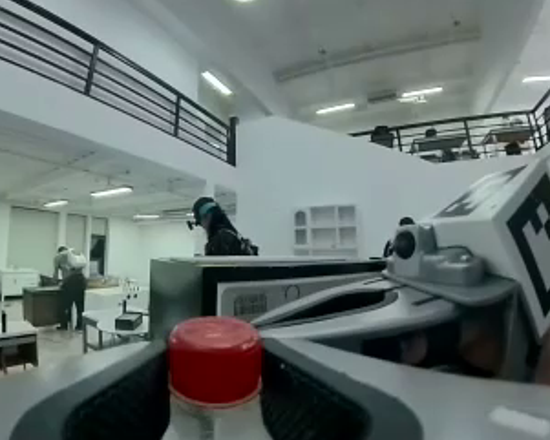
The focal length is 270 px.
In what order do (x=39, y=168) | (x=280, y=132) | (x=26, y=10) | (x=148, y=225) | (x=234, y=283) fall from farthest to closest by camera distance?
(x=148, y=225)
(x=280, y=132)
(x=39, y=168)
(x=26, y=10)
(x=234, y=283)

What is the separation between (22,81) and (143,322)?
2.385 m

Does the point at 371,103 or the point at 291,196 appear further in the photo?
the point at 371,103

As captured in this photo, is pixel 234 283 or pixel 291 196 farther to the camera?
pixel 291 196

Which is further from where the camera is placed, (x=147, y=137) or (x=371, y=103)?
(x=371, y=103)

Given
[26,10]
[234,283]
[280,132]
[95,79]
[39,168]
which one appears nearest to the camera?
[234,283]

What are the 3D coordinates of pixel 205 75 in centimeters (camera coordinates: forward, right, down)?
(565.1, -147.5, -330.1)

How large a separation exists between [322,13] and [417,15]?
201.2 cm

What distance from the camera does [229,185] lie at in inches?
190.84

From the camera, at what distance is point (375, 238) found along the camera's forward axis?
4054mm

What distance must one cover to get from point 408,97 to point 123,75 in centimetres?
748.5

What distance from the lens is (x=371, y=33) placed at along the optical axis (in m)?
5.381

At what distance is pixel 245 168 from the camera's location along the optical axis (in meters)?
4.955

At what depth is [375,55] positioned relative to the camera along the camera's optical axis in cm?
601.8

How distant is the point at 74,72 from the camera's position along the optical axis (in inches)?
88.95

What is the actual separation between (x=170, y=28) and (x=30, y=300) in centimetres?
527.8

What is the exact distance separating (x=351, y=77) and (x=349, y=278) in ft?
25.220

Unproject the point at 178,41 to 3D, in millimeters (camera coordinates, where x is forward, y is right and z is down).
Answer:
(4105, -1588, -3190)

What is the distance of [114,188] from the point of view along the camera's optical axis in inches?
171.95

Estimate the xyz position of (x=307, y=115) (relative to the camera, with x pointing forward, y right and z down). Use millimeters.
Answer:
(8309, 1085, -3196)

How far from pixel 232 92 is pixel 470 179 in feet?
17.007

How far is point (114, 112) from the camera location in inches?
102.76

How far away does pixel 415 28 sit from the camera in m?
5.147
